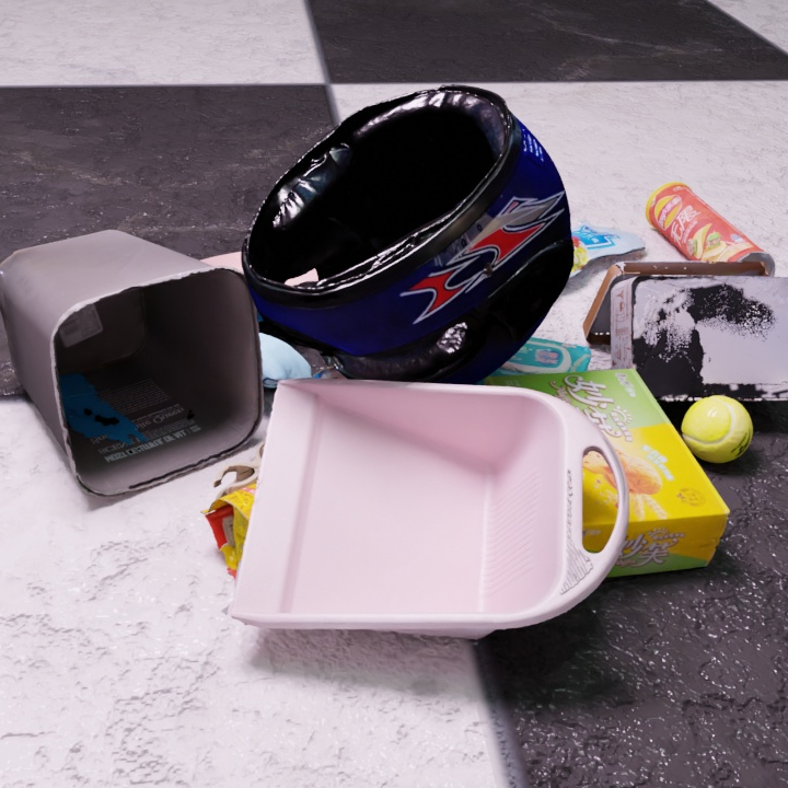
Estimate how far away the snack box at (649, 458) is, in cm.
91.1
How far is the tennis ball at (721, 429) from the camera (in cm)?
97.9
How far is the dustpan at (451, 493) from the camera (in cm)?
77.6
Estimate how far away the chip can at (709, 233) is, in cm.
132.0
